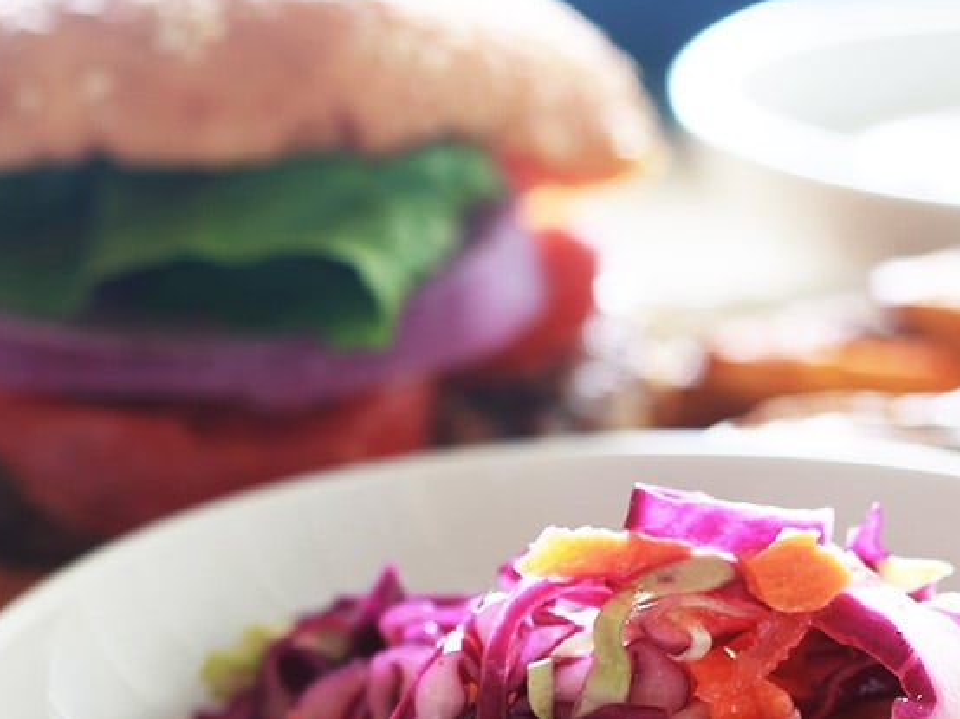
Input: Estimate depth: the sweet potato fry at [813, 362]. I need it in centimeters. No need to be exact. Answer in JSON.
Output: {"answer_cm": 54}
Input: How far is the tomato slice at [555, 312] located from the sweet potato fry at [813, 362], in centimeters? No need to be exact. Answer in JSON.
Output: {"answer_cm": 5}
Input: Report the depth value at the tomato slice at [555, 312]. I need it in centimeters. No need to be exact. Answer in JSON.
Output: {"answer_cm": 56}
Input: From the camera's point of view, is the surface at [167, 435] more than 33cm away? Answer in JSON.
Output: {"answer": true}
